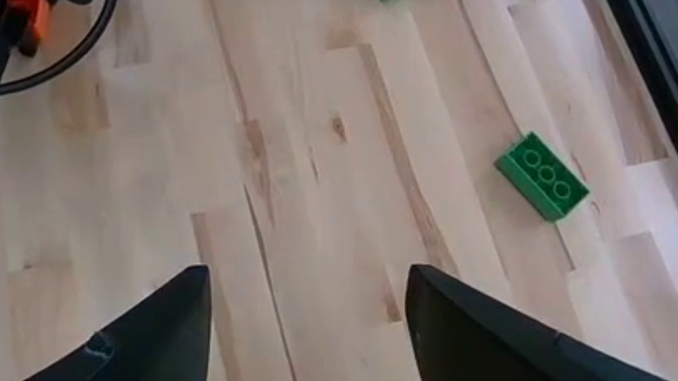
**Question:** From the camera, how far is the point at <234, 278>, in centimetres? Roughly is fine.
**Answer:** 38 cm

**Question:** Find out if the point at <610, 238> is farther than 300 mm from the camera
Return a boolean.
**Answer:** True

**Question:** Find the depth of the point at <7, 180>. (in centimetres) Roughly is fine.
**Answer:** 37 cm

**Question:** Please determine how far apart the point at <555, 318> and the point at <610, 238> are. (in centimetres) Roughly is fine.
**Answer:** 8 cm

